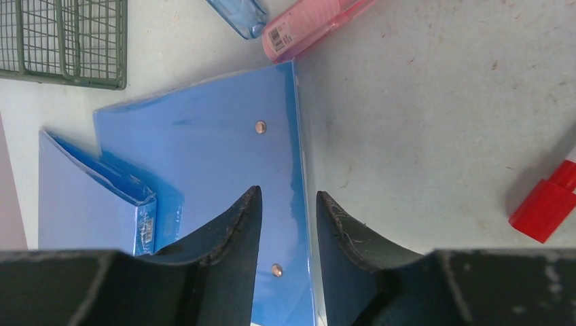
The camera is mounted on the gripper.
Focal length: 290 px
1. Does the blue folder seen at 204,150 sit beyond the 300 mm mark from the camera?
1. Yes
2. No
2
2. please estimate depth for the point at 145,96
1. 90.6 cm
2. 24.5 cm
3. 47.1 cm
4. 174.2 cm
2
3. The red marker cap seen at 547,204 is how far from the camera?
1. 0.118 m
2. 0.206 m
1
